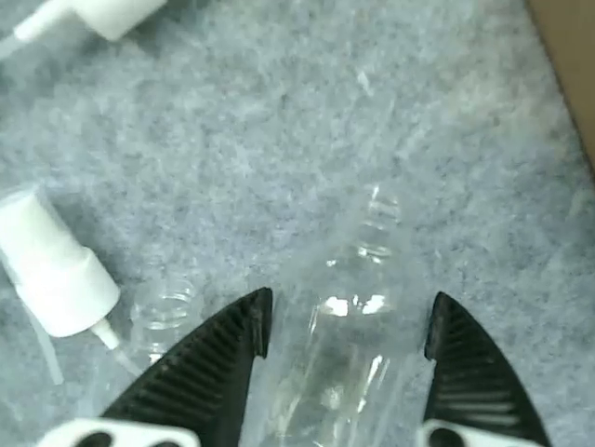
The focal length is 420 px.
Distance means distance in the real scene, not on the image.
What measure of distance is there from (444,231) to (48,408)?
159 millimetres

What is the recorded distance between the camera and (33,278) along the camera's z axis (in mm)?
116

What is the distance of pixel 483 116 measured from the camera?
4.48 inches

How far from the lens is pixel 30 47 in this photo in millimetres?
112

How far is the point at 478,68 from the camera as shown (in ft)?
0.359

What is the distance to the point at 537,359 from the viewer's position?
0.143 meters

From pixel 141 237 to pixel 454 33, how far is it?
10.6cm

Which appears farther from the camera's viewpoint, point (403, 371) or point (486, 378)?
point (403, 371)

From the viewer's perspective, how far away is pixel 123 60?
0.112m

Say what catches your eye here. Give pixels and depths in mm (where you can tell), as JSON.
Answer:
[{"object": "clear bottle", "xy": [358, 354]}, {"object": "worktop", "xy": [280, 140], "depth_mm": 118}]

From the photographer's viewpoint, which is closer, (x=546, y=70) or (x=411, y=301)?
(x=546, y=70)

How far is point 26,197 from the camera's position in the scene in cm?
11.1

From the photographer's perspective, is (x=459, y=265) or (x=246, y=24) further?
(x=459, y=265)

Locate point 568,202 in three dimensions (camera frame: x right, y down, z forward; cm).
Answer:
(7.5, -0.6, 12.2)

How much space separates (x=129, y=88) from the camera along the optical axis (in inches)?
4.52

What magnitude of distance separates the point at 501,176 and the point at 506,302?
4.2cm

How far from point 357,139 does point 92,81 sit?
0.243 ft

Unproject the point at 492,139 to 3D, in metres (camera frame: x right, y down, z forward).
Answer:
(0.051, -0.023, 0.116)
